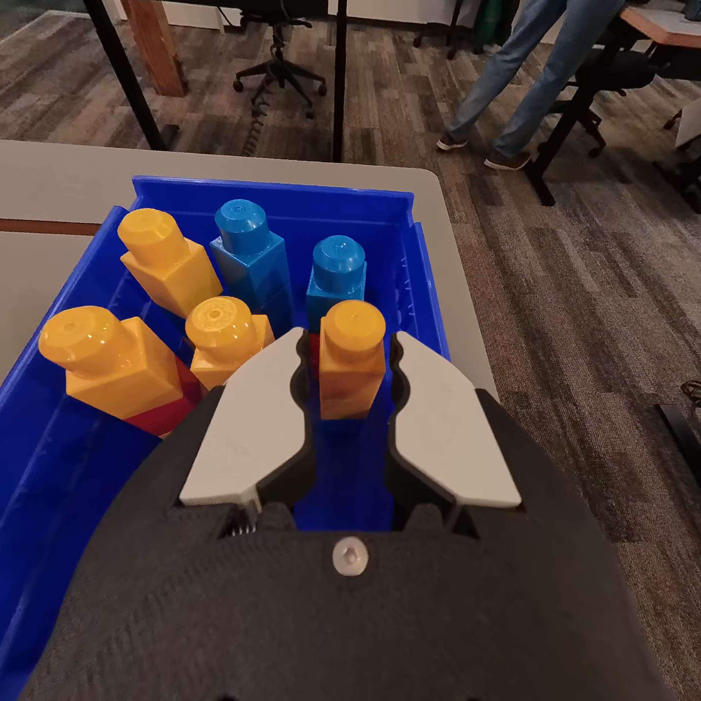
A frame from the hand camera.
<question>Distance from camera: which is greater, pixel (535, 364) or pixel (145, 221)?
a) pixel (535, 364)
b) pixel (145, 221)</question>
<answer>a)</answer>
<question>Estimate, in the real 3D scene, the distance from pixel (625, 238) to pixel (698, 198).
a) 83 cm
b) 30 cm
c) 49 cm
d) 138 cm</question>
<answer>a)</answer>
<question>Estimate the depth separation of pixel (667, 74) relative to pixel (87, 467).
a) 48 cm
b) 110 cm
c) 73 cm</question>
<answer>b)</answer>
<question>what is distance between pixel (667, 74) and pixel (87, 467)
a) 226 cm
b) 325 cm
c) 670 cm
d) 467 cm</question>
<answer>a)</answer>
<question>please estimate depth for pixel (625, 238)
a) 59 cm
b) 35 cm
c) 168 cm
d) 100 cm</question>
<answer>c)</answer>
<question>Looking at this photo, what's the depth of pixel (520, 117)?
a) 82 cm
b) 169 cm</question>
<answer>b)</answer>
<question>From where this photo was taken, how far away is pixel (698, 198)?
a) 916 cm
b) 88 cm
c) 419 cm
d) 192 cm</question>
<answer>d)</answer>
